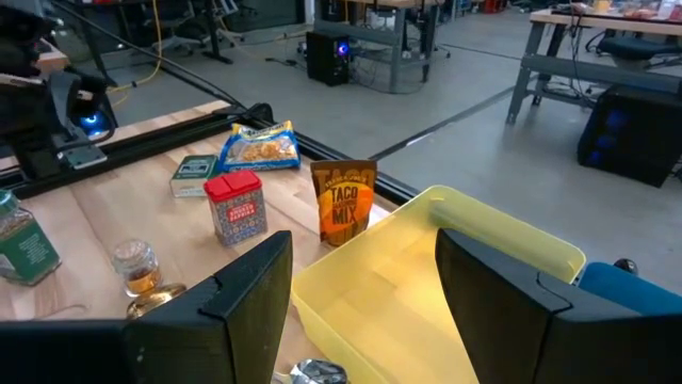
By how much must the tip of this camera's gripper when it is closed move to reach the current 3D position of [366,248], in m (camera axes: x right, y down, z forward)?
(0.020, 0.047, 0.282)

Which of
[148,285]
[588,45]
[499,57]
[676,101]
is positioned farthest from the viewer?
[499,57]

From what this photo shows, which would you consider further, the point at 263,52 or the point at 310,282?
the point at 263,52

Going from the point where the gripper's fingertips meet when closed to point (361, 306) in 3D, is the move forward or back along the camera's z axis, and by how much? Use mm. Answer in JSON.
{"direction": "forward", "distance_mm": 270}

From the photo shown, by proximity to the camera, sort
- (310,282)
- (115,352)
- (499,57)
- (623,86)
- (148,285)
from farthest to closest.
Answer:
(499,57) > (623,86) > (148,285) > (310,282) > (115,352)

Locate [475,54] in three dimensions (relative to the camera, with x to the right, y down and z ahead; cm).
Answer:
(185.9, -182.2, 468.6)

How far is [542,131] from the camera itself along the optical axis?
2760 millimetres

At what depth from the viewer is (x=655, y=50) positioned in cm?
223.9

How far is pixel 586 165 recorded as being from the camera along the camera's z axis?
92.00 inches

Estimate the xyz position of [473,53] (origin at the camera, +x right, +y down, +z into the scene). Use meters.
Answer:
(1.847, -1.854, 4.731)

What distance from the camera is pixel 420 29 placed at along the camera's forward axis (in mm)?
3586

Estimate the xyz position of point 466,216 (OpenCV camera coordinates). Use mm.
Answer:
(162, 34, 440)

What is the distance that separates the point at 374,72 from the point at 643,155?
2.40 meters

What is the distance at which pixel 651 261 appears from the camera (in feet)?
5.29

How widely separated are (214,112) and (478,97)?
315.1 cm

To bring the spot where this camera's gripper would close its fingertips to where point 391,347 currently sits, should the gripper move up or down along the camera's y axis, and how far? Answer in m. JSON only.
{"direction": "down", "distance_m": 0.137}

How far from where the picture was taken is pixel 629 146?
2.14 m

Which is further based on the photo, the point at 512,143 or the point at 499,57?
the point at 499,57

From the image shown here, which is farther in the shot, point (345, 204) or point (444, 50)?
point (444, 50)

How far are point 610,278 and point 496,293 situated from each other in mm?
353

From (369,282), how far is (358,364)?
0.14 meters

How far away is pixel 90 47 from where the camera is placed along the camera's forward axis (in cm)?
364.2

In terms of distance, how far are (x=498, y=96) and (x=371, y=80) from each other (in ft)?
4.20

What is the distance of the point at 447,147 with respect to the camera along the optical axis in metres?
2.53

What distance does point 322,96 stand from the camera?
3.40 meters

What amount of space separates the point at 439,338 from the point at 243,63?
4556mm

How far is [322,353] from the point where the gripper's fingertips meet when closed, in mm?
266
